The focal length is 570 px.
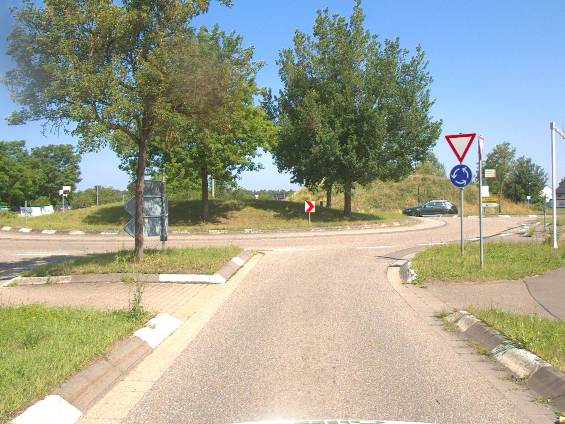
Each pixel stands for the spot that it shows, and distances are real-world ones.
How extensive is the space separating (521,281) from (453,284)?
5.81 ft

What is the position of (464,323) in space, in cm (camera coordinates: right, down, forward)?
(238, 139, 738)

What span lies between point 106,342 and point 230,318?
2.58m

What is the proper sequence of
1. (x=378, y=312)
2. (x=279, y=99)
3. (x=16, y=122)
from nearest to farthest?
(x=378, y=312) → (x=16, y=122) → (x=279, y=99)

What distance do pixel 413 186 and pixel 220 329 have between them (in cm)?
5817

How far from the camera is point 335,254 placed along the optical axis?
17.0m

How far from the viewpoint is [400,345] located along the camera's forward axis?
6.39 metres

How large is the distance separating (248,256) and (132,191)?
4.32 meters

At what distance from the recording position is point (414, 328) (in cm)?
728

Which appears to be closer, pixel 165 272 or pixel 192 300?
pixel 192 300

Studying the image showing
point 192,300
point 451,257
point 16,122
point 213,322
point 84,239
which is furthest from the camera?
point 84,239

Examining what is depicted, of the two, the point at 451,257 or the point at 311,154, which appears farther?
the point at 311,154

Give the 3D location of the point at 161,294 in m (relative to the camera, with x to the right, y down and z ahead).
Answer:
(-2.03, 1.33, 9.72)

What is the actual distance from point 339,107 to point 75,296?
24.5 meters

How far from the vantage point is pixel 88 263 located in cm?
1282

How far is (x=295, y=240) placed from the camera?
72.4 ft

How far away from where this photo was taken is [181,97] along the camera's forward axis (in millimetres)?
10930

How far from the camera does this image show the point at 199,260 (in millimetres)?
13425

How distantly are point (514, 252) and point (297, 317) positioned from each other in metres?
10.3

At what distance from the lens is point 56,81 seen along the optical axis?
33.1 ft

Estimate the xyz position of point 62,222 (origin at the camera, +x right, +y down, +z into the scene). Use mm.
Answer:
(-11082, 500, 29353)

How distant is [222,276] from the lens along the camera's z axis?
38.3 ft

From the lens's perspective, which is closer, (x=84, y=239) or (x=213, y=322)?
(x=213, y=322)
